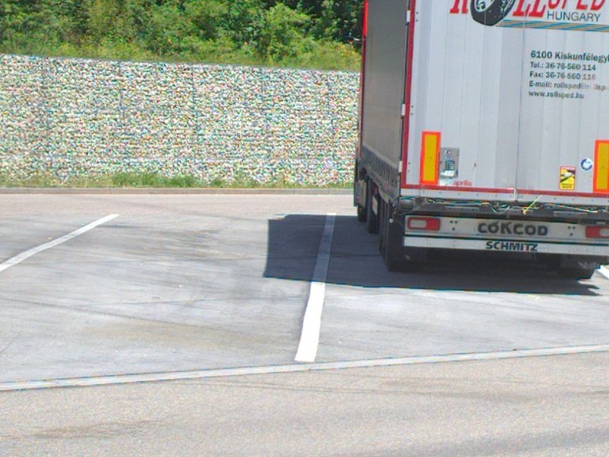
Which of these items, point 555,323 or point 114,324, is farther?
point 555,323

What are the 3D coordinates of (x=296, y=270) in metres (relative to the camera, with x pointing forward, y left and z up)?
(28.63, 0.10, -0.48)

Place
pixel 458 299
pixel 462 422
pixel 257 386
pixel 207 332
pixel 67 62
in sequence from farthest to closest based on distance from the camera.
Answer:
pixel 67 62
pixel 458 299
pixel 207 332
pixel 257 386
pixel 462 422

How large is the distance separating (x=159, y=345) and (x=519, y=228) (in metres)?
8.02

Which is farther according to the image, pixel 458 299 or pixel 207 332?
pixel 458 299

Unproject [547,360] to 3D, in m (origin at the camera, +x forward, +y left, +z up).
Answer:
(19.47, -1.90, -1.02)

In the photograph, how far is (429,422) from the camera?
14.5 metres

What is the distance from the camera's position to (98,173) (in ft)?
166

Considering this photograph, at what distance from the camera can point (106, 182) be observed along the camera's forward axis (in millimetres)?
49445

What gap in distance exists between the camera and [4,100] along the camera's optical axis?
49.4 metres

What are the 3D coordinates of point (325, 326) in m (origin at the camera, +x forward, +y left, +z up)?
(22.02, -0.18, -0.86)

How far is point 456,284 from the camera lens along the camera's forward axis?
1072 inches

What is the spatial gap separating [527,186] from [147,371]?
929 centimetres

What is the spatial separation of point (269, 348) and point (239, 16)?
37.6m

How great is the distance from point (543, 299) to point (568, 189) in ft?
4.18

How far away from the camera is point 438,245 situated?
29.0 m

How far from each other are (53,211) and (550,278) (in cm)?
1298

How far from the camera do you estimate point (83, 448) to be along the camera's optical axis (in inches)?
513

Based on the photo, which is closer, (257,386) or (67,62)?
(257,386)

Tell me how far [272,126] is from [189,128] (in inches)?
92.6

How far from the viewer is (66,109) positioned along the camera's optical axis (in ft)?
165

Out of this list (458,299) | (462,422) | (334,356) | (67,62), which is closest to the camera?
(462,422)

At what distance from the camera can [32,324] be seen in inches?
835
